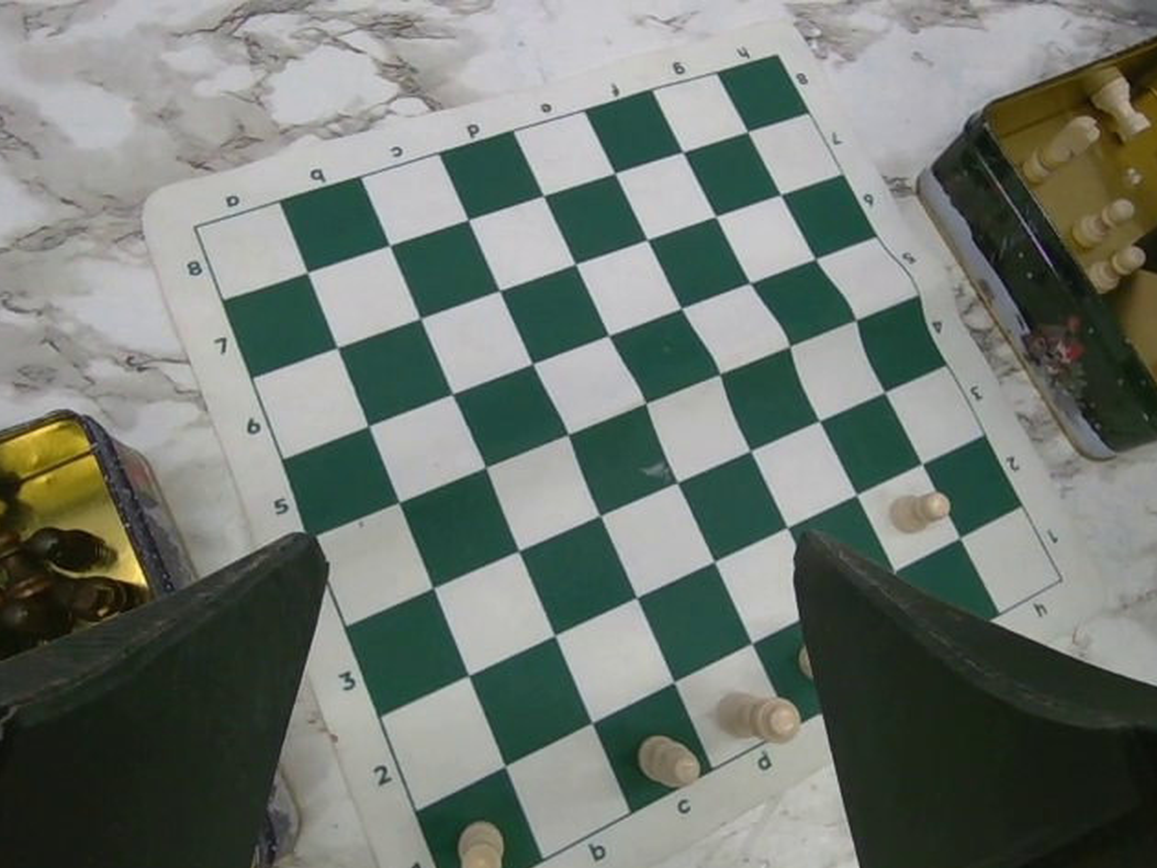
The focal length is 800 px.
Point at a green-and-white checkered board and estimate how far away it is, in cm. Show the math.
Pixel: (579, 358)
Opposite edges: (499, 100), (765, 798)
Span in pixels = sqrt((765 - 499)^2 + (798 - 100)^2) = 747 px
Actual span ≈ 33.1 cm
Distance from the camera = focal length * actual span / span in pixels = 800 * 33.1 / 747 = 35.4 cm
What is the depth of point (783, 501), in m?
0.348
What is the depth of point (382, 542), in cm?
31.7
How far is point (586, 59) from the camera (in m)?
0.392
